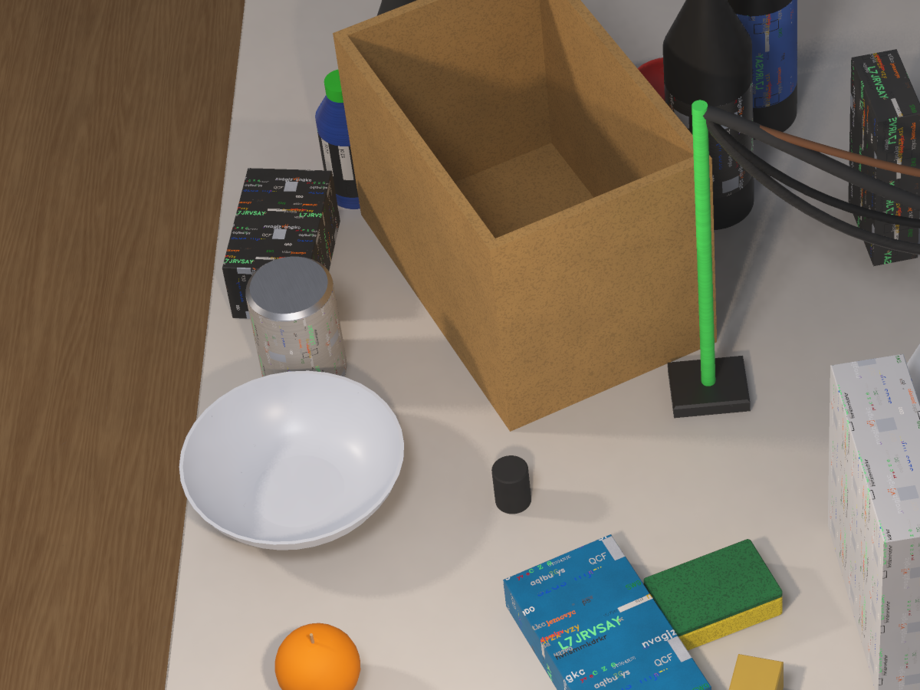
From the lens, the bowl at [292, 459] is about 2.41 meters away.
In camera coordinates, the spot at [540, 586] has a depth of 2.26 meters.
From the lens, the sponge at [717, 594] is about 2.25 meters away.
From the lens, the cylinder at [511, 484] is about 2.33 meters away.
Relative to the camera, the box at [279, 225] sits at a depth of 2.51 meters.
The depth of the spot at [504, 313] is 2.31 meters.
